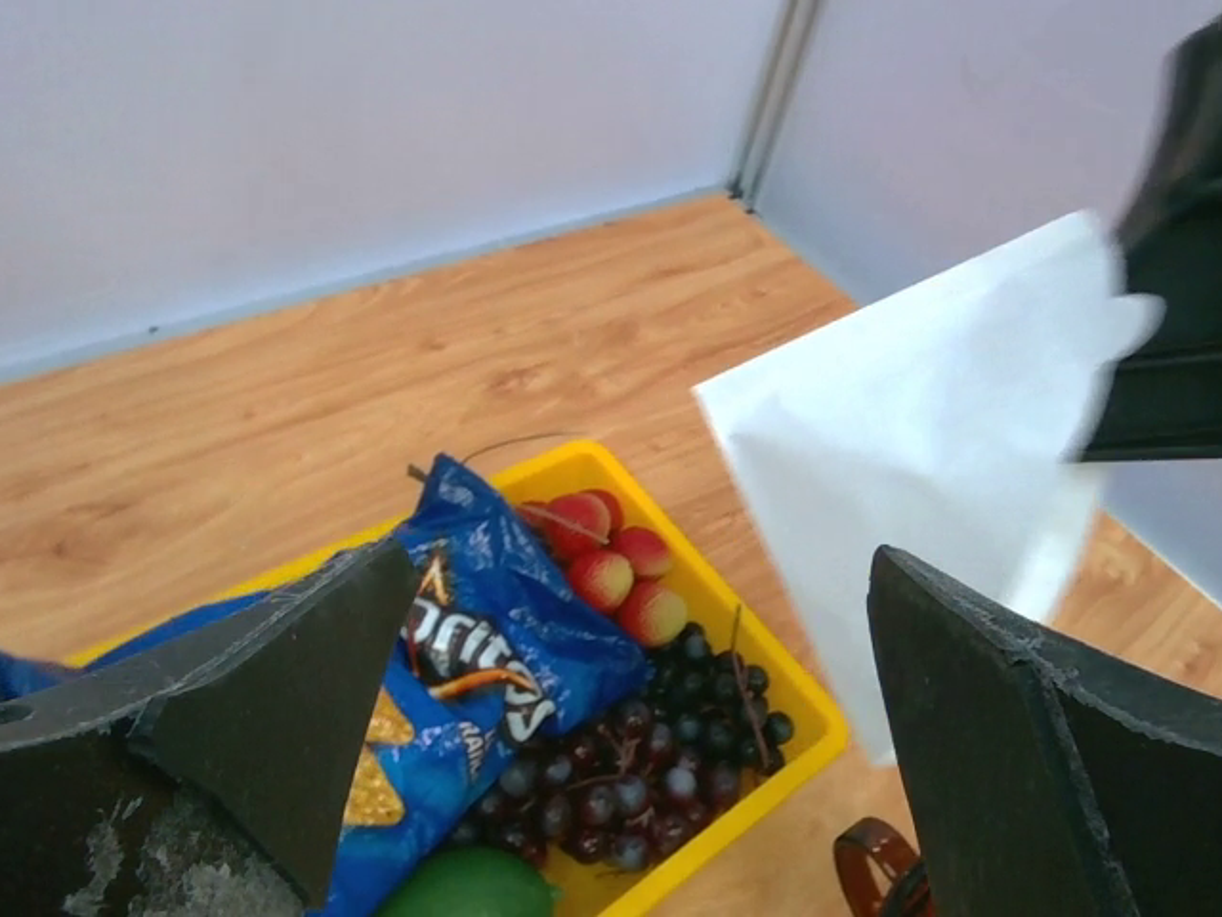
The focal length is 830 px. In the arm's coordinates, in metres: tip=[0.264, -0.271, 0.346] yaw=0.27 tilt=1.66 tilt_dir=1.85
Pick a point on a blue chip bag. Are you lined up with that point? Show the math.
Blue chip bag: at (512, 663)
Spot straight below the gripper: below the picture
Gap right in the picture ≈ -0.016 m
Gap up in the picture ≈ 0.110 m
Picture right, in the arm's axes = (cos(yaw), sin(yaw)) = (cos(0.27), sin(0.27)) = (0.964, 0.267)
Picture up, in the arm's axes = (-sin(yaw), cos(yaw)) = (-0.267, 0.964)
Move = gap right × picture right + gap up × picture up = -0.016 × (0.964, 0.267) + 0.110 × (-0.267, 0.964) = (-0.045, 0.102) m
Target = tip + move = (0.264, -0.271) + (-0.045, 0.102) = (0.219, -0.169) m
Length of the move = √((-0.045)² + 0.102²) = 0.111 m
Lined up (within 0.02 m)? 0.111 ≥ 0.02, so no
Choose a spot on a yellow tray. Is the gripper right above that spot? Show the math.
Yellow tray: at (573, 467)
Spot straight below the gripper: below the picture
Gap right in the picture ≈ 0.008 m
Gap up in the picture ≈ 0.278 m
Picture right, in the arm's axes = (cos(yaw), sin(yaw)) = (cos(0.27), sin(0.27)) = (0.964, 0.267)
Picture up, in the arm's axes = (-sin(yaw), cos(yaw)) = (-0.267, 0.964)
Move = gap right × picture right + gap up × picture up = 0.008 × (0.964, 0.267) + 0.278 × (-0.267, 0.964) = (-0.067, 0.270) m
Target = tip + move = (0.264, -0.271) + (-0.067, 0.270) = (0.197, -0.001) m
Length of the move = √((-0.067)² + 0.270²) = 0.278 m
Lined up (within 0.02 m)? 0.278 ≥ 0.02, so no
